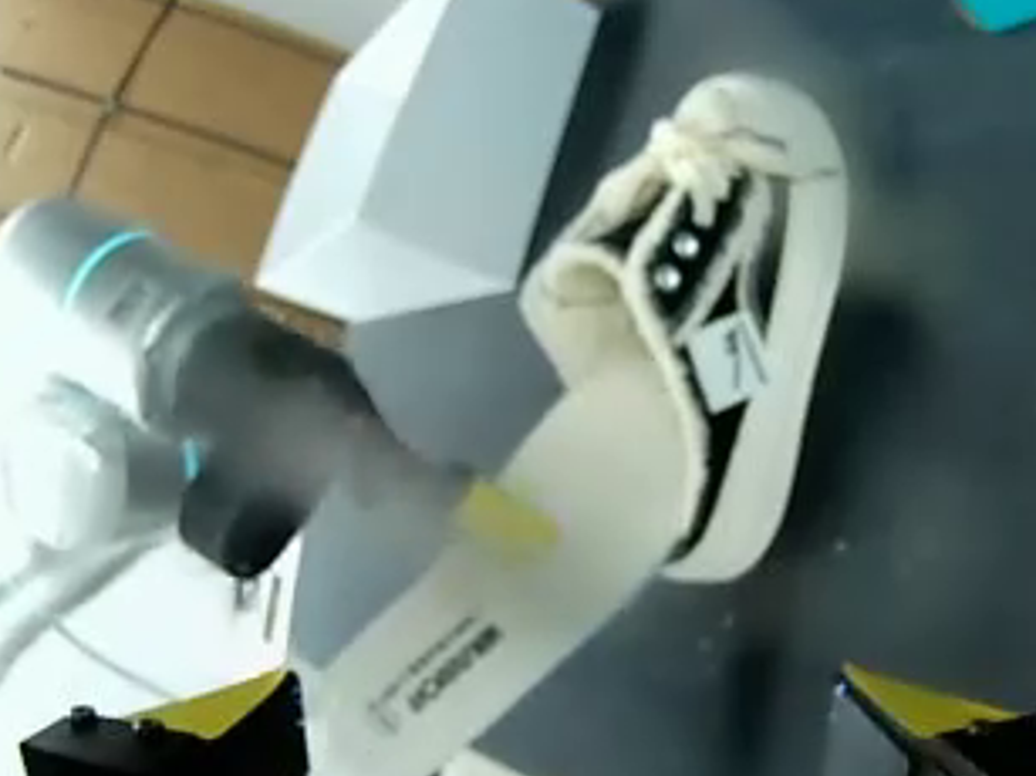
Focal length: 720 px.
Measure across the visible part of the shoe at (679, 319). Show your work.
Physical size ≈ 13.6 cm
Edges: (525, 284), (818, 351)
Apparent size = √((818 - 525)² + (351 - 284)²) = 301 px
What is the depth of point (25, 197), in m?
1.156
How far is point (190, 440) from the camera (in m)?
0.310
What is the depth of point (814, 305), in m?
0.308
